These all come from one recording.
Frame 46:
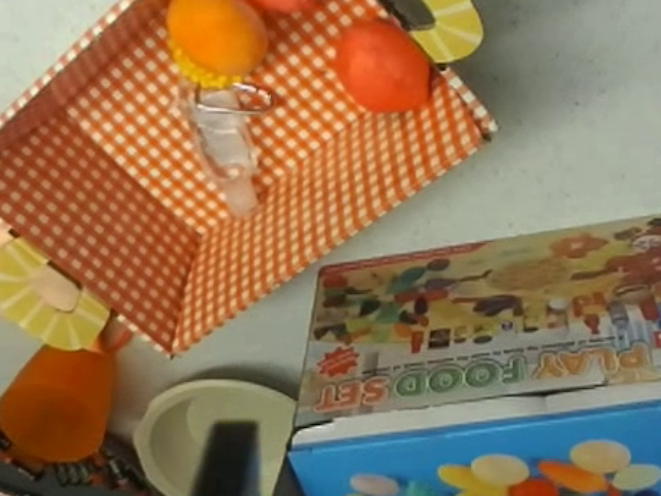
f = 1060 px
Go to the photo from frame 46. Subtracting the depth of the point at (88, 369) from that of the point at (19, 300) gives -12.4 centimetres.
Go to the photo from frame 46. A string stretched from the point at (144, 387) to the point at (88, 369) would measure 6.7 centimetres.
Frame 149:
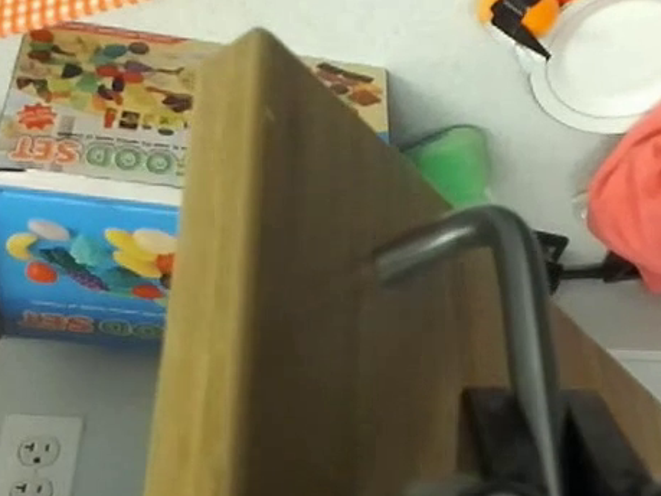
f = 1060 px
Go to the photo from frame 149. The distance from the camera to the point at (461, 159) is 87.7 centimetres.
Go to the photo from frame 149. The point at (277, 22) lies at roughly 82.0 centimetres from the camera.
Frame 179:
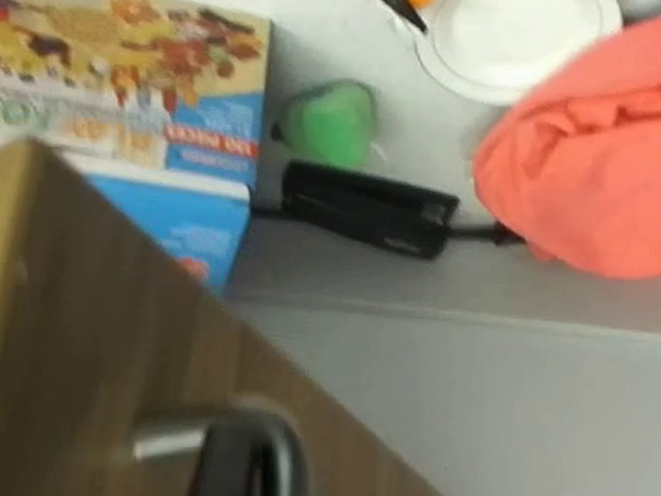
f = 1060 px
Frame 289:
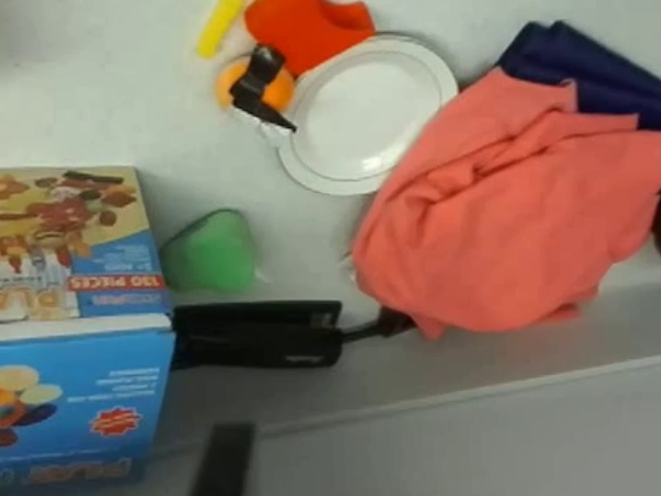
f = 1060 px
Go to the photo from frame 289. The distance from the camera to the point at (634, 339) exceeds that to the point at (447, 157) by 18.0 centimetres.
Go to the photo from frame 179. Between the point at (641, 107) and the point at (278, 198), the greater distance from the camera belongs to the point at (278, 198).
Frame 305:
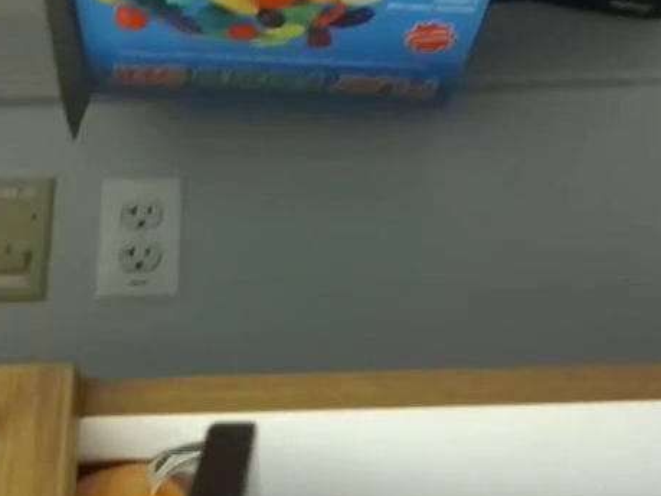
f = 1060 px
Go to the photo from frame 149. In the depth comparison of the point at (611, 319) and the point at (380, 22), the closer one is the point at (380, 22).
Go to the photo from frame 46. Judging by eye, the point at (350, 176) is 63.5 centimetres from the camera.
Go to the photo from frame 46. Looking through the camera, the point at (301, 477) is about 61.1 centimetres away.
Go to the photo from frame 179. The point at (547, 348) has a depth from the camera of 97.6 centimetres.
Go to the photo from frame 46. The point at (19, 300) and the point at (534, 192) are 33.3 centimetres apart.
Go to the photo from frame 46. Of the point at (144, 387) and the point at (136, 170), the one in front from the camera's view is the point at (136, 170).
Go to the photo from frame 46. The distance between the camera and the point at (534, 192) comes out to 69.3 centimetres.
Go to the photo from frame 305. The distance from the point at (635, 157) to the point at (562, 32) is 13.1 centimetres.
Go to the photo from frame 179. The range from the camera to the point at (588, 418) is 94.6 centimetres.
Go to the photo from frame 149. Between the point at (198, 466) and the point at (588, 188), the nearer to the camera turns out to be the point at (198, 466).
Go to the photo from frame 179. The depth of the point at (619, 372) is 97.3 centimetres.
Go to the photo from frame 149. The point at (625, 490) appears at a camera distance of 13.2 centimetres.
